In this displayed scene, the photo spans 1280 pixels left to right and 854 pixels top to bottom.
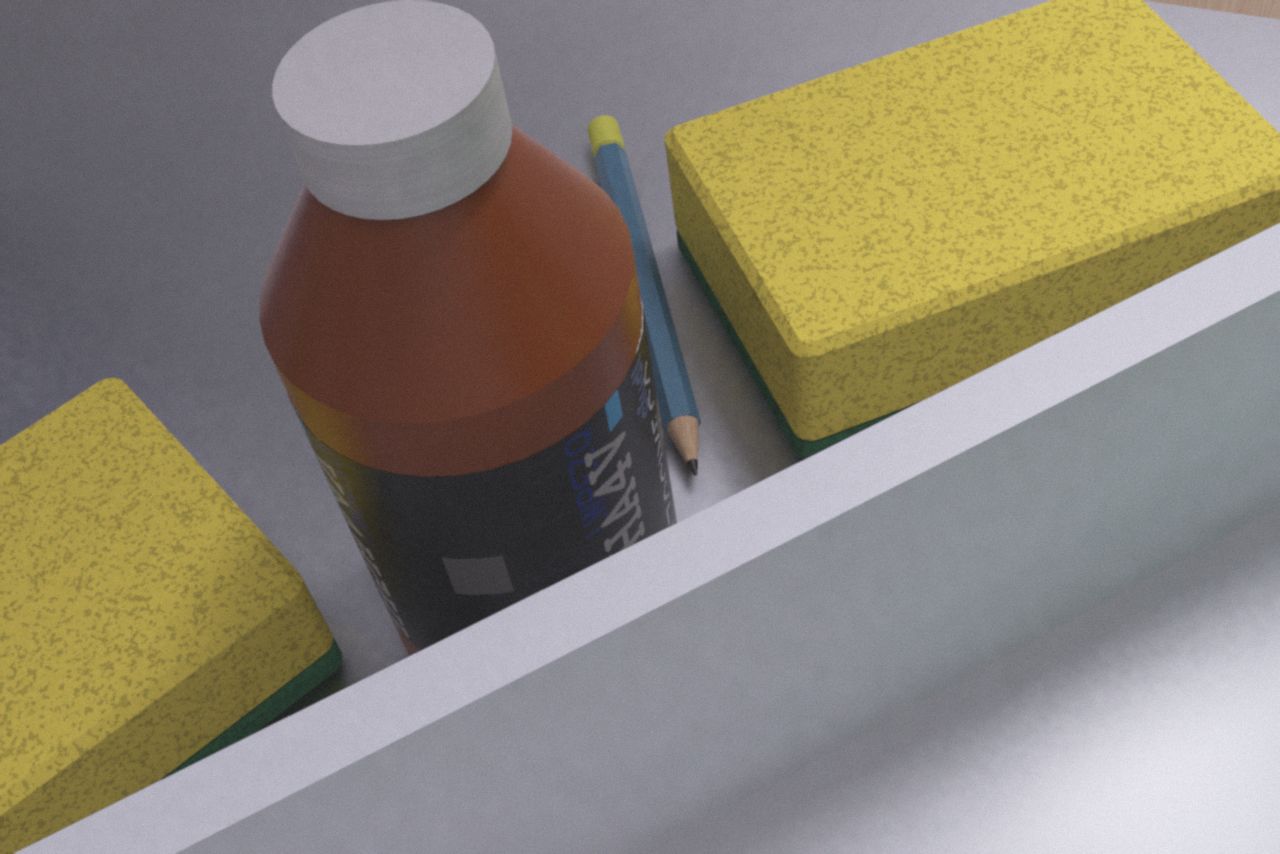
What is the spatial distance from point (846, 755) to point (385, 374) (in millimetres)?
112

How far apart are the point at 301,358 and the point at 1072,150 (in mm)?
172

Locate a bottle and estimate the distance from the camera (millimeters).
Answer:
(456,325), 207 millimeters

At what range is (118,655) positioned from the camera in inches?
10.34

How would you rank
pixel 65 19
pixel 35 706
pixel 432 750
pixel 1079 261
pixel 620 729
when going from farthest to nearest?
pixel 65 19, pixel 1079 261, pixel 35 706, pixel 620 729, pixel 432 750

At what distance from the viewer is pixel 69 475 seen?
290mm

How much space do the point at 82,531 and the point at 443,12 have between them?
0.13 metres

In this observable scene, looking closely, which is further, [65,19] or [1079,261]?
[65,19]

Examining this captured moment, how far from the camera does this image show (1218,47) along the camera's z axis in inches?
14.79

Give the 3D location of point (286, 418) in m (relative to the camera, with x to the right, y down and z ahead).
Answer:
(-0.079, -0.002, 0.333)

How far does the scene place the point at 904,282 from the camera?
0.950 feet

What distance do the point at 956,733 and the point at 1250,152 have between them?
0.13 meters

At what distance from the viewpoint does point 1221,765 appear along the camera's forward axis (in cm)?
25.6

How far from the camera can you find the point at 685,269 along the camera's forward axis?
1.142 ft

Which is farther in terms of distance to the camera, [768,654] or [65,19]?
[65,19]

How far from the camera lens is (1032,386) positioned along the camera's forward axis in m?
0.22

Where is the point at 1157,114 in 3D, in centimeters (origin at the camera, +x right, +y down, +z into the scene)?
(10.8, -6.5, 31.1)

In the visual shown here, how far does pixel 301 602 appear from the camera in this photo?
271mm
